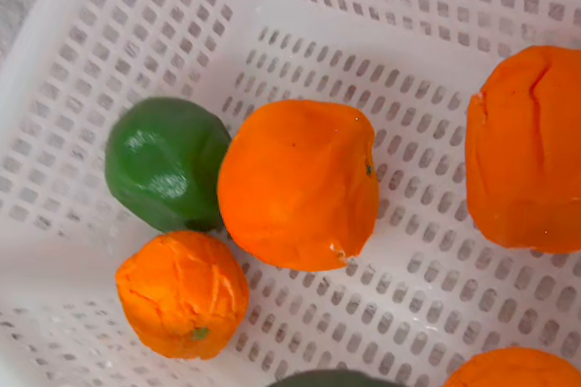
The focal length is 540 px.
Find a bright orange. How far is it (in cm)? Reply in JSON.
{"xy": [566, 150], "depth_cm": 19.5}
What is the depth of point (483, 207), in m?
0.218
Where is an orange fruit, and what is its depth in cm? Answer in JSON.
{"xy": [184, 290], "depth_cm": 25.9}
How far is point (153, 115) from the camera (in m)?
0.272
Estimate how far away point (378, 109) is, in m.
0.301
